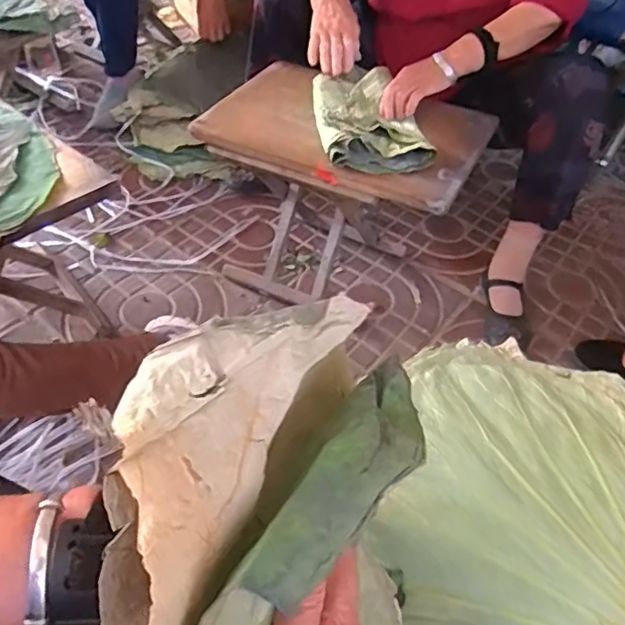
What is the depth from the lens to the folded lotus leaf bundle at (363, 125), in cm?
99.2
